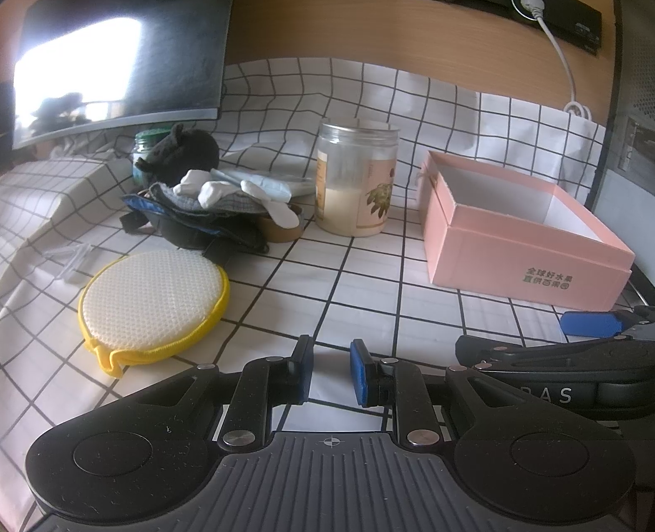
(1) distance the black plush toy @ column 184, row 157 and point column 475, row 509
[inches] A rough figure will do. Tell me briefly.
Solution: 13 in
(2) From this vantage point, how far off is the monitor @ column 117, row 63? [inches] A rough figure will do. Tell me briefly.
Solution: Close to 13 in.
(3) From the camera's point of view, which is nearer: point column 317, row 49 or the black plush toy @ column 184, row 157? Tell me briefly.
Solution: I'd say the black plush toy @ column 184, row 157.
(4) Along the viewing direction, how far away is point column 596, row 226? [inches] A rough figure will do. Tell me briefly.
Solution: Estimated at 9 in.
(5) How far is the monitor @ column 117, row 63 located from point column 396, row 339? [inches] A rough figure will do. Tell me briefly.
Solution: Roughly 22 in in a straight line.
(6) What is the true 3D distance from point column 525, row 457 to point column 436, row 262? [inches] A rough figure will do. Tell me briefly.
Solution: About 8 in, straight-line.
